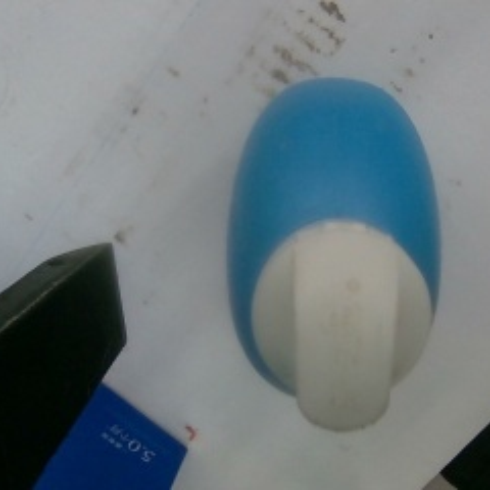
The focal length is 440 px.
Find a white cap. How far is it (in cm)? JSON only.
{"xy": [341, 299], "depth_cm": 7.3}
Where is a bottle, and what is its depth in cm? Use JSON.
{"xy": [335, 225], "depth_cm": 8.2}
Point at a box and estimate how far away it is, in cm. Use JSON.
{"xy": [119, 454], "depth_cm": 25.1}
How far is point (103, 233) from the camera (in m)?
0.27
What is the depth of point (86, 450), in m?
0.24
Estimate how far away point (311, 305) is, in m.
0.07
